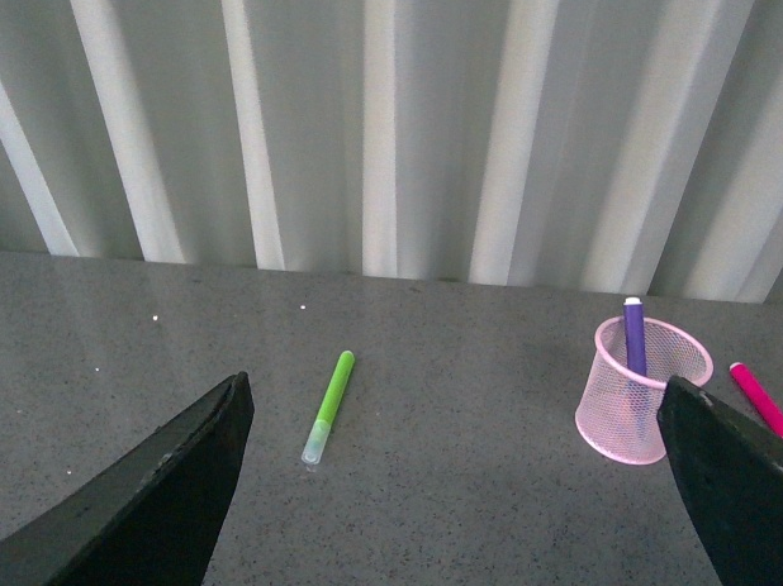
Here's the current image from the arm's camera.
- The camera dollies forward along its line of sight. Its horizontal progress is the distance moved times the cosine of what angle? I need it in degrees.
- 32°
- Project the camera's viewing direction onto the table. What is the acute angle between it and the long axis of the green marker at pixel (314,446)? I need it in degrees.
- 9°
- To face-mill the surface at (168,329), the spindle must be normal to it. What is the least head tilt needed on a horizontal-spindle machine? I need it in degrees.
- 90°
